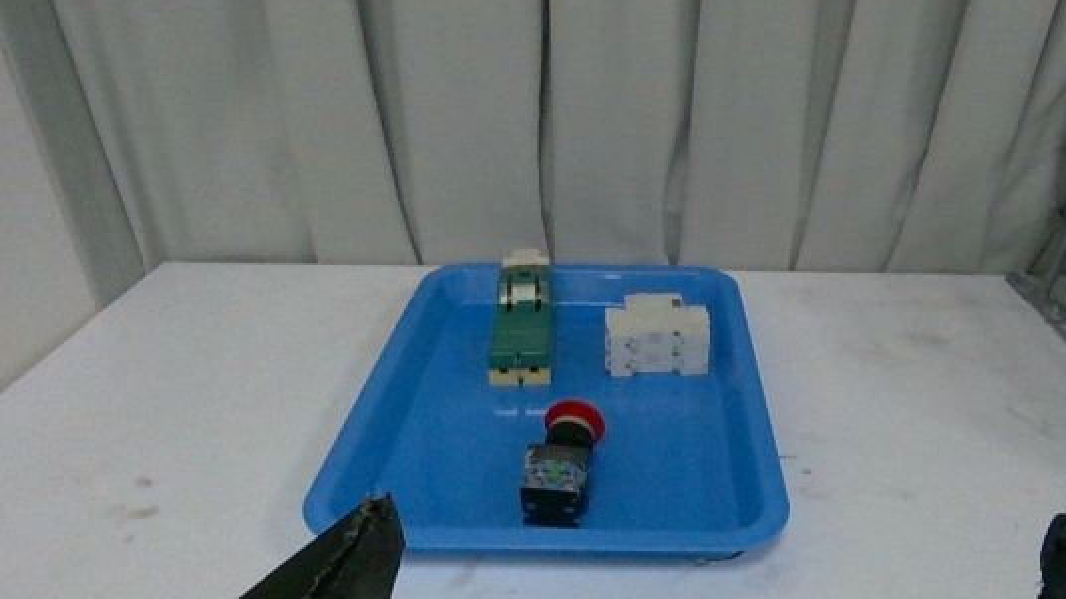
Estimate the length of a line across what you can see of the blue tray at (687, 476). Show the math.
Physical size ≈ 26.3 cm
Edges: (357, 403), (767, 414)
Size in pixels = √((767 - 357)² + (414 - 403)²) = 410 px
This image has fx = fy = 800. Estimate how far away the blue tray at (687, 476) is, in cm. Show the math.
Distance from the camera = focal length × physical size / size in pixels = 800 × 26.3 / 410 = 51.3 cm
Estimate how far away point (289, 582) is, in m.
0.08
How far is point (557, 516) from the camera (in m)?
0.46
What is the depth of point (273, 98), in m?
0.66
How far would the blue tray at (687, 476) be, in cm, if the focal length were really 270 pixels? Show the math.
Distance from the camera = focal length × physical size / size in pixels = 270 × 26.3 / 410 = 17.3 cm
